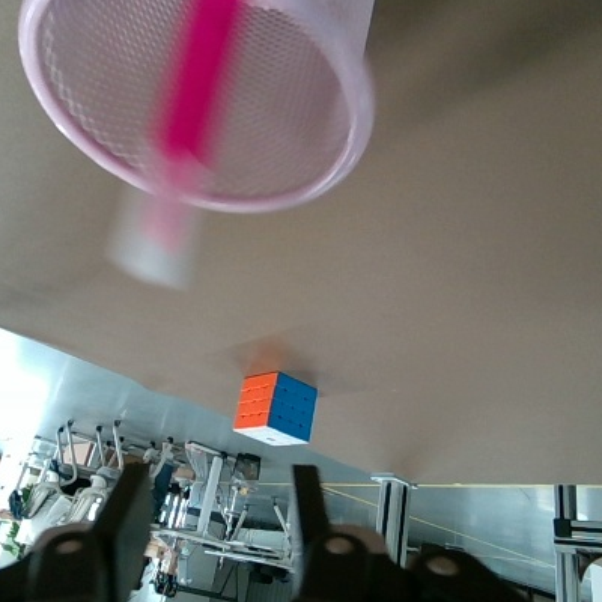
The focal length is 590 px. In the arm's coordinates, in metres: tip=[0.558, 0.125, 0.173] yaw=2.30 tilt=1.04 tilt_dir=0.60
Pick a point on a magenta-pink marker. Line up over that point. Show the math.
Magenta-pink marker: pixel (199, 60)
Going straight down, the gripper lands at: (314, 50)
Gap right in the picture ≈ -0.025 m
Gap up in the picture ≈ 0.060 m
Picture right, in the arm's axes = (cos(yaw), sin(yaw)) = (cos(2.30), sin(2.30)) = (-0.666, 0.746)
Picture up, in the arm's axes = (-sin(yaw), cos(yaw)) = (-0.746, -0.666)
Move = gap right × picture right + gap up × picture up = -0.025 × (-0.666, 0.746) + 0.060 × (-0.746, -0.666) = (-0.028, -0.059) m
Goal = tip + move = (0.558, 0.125) + (-0.028, -0.059) = (0.530, 0.066) m
Length of the move = √((-0.028)² + (-0.059)²) = 0.065 m
Lined up already (within 0.02 m)? 0.065 ≥ 0.02, so no
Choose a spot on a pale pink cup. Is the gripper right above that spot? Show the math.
Pale pink cup: pixel (297, 2)
Going straight down, the gripper lands at: (314, 50)
Gap right in the picture ≈ 0.004 m
Gap up in the picture ≈ 0.101 m
Picture right, in the arm's axes = (cos(yaw), sin(yaw)) = (cos(2.30), sin(2.30)) = (-0.666, 0.746)
Picture up, in the arm's axes = (-sin(yaw), cos(yaw)) = (-0.746, -0.666)
Move = gap right × picture right + gap up × picture up = 0.004 × (-0.666, 0.746) + 0.101 × (-0.746, -0.666) = (-0.078, -0.064) m
Goal = tip + move = (0.558, 0.125) + (-0.078, -0.064) = (0.480, 0.061) m
Length of the move = √((-0.078)² + (-0.064)²) = 0.101 m
Lined up (within 0.02 m)? 0.101 ≥ 0.02, so no
